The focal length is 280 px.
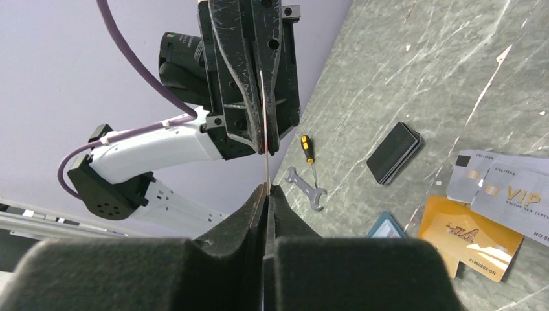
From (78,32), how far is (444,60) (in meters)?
0.765

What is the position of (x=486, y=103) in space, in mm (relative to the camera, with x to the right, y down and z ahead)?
(240, -59, 322)

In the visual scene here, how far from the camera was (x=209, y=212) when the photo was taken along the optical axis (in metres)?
0.545

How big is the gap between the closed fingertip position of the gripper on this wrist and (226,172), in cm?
73.2

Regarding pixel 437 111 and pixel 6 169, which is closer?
pixel 437 111

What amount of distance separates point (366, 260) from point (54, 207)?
0.990 metres

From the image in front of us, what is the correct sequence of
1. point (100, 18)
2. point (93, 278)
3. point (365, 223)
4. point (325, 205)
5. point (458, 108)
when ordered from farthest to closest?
point (100, 18) → point (325, 205) → point (365, 223) → point (458, 108) → point (93, 278)

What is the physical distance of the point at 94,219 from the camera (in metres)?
0.805

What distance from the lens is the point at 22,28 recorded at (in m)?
0.619

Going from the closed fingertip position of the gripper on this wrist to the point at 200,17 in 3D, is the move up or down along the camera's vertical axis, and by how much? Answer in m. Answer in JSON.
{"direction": "up", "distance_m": 0.119}

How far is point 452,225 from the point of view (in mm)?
308

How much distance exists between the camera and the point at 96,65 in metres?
0.680

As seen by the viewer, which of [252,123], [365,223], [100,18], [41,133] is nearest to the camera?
[252,123]

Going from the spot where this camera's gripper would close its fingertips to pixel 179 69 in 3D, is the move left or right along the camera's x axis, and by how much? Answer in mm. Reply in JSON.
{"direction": "left", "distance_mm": 96}

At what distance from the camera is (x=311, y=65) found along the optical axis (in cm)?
81.1

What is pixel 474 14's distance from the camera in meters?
0.377

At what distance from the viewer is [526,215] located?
0.795ft

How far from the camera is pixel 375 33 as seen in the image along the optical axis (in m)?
0.595

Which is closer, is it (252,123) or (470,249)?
(252,123)

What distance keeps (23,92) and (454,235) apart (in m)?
0.907

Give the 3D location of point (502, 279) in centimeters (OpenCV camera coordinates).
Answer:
(20.6, 11.5, 25.6)

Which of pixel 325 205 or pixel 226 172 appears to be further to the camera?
pixel 226 172

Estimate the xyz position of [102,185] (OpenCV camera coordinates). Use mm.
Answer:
(-247, 44, 389)

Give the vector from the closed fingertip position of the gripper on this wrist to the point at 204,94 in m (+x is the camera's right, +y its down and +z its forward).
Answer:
(-0.076, -0.083, 0.154)

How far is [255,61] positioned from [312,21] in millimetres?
673

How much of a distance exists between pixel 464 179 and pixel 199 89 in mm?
303

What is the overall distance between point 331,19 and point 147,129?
2.059 ft
